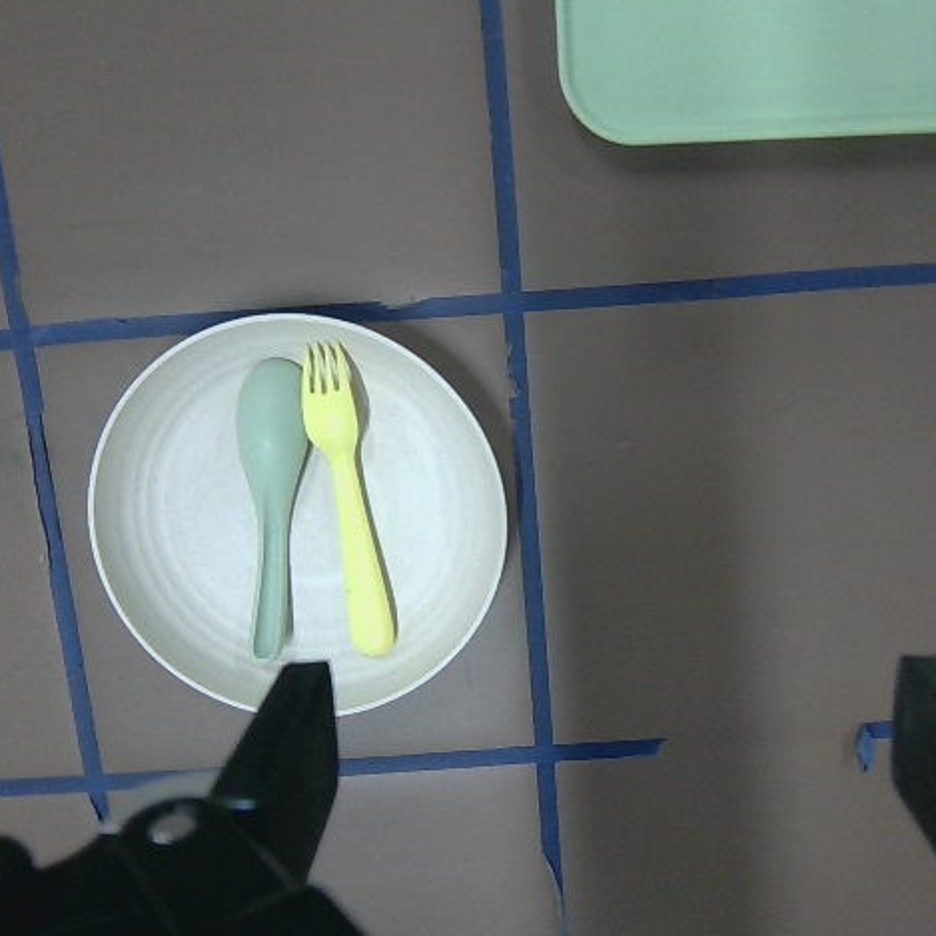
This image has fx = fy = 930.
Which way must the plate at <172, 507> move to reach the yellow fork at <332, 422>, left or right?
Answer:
Right.
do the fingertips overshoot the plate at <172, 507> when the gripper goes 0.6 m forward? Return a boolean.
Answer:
True
